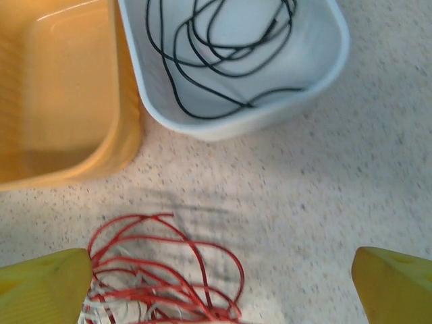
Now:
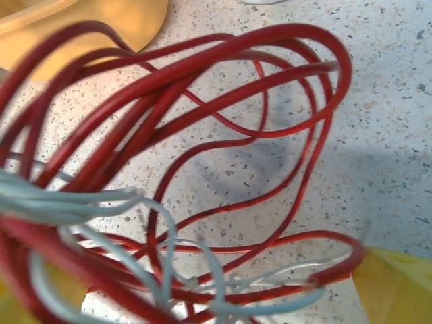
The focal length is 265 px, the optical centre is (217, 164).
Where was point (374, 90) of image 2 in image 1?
[277, 207]
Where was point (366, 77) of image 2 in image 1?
[273, 198]
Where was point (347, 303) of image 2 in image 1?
out of view
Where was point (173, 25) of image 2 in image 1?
[145, 146]
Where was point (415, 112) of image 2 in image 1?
[299, 223]
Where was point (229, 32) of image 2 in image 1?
[186, 157]
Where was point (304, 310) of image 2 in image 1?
out of view
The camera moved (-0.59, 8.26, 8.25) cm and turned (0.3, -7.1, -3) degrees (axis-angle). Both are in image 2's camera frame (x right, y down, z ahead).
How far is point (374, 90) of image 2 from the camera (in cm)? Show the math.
Match in image 1: (277, 207)
Lens distortion: small
Corrected for the turn = (277, 207) rotated by (-0.3, 7.1, 3) degrees = (310, 214)
Shift in y = 214 - 90 = 124 px
Pixels from centre = 214 - 164 = 50 px
Depth = (focal length × move down - pixels from centre × move ahead) / shift = (265 × 8.26 - 50 × 8.25) / 124 = (2188.9 - 412.5) / 124 = 1776.4 / 124 = 14.3 cm
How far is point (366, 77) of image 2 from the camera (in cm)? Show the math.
Match in image 1: (273, 198)
Lens distortion: small
Corrected for the turn = (273, 198) rotated by (-0.3, 7.1, 3) degrees = (306, 204)
Shift in y = 204 - 77 = 127 px
Pixels from centre = 204 - 164 = 40 px
Depth = (focal length × move down - pixels from centre × move ahead) / shift = (265 × 8.26 - 40 × 8.25) / 127 = (2188.9 - 330) / 127 = 1858.9 / 127 = 14.6 cm
